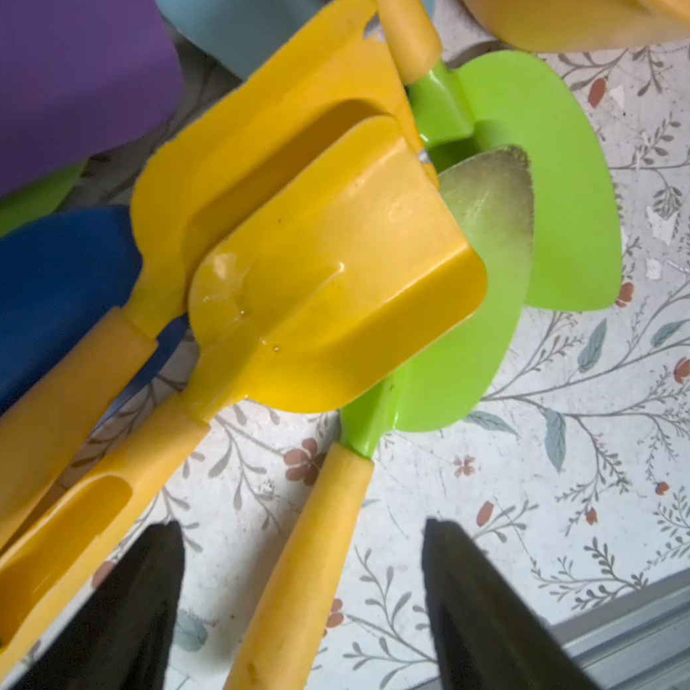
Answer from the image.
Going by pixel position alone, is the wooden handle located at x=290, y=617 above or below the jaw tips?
below

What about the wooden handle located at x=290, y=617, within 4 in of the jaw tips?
yes

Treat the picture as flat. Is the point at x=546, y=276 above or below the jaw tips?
above

